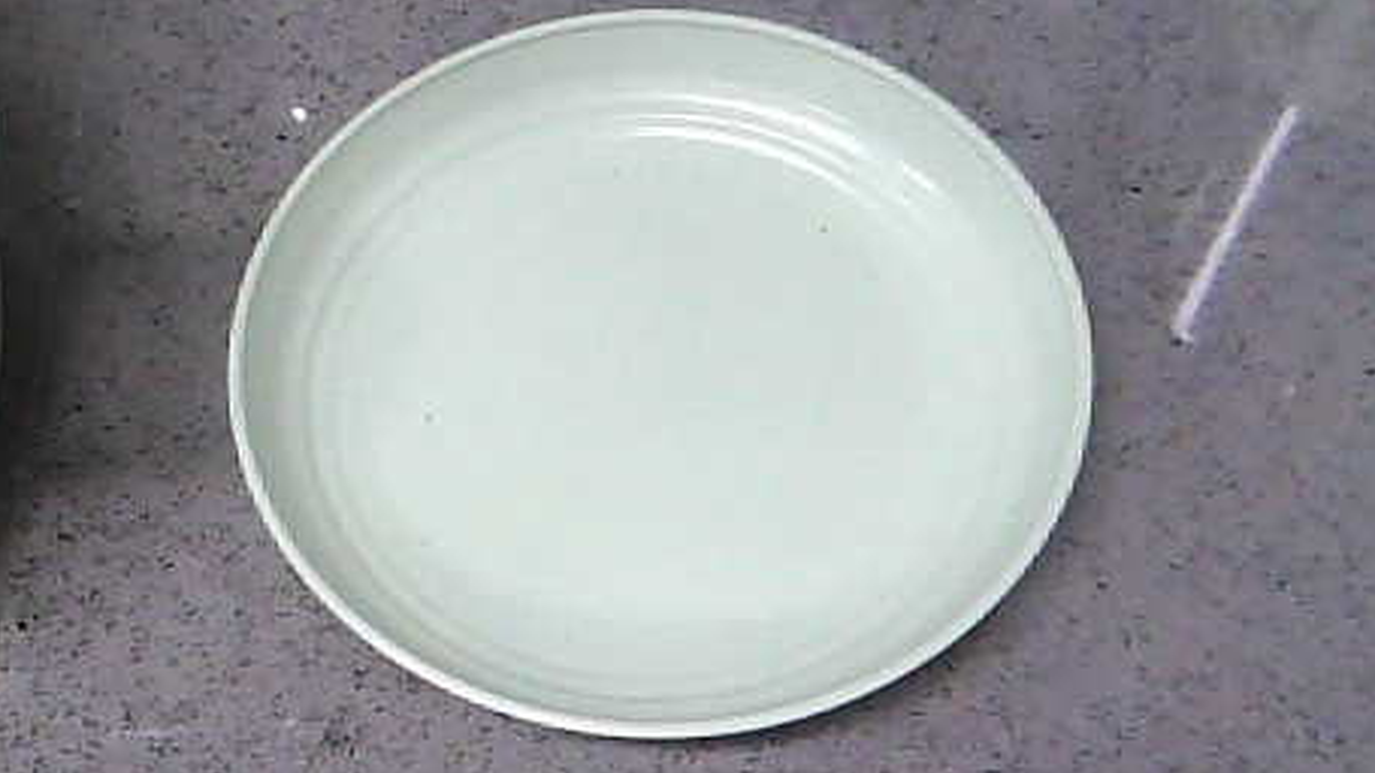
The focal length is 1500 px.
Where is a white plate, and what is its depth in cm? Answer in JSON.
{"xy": [666, 351], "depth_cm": 37.0}
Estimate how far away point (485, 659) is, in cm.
32.7
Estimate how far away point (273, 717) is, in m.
0.344
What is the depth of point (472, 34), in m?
0.430
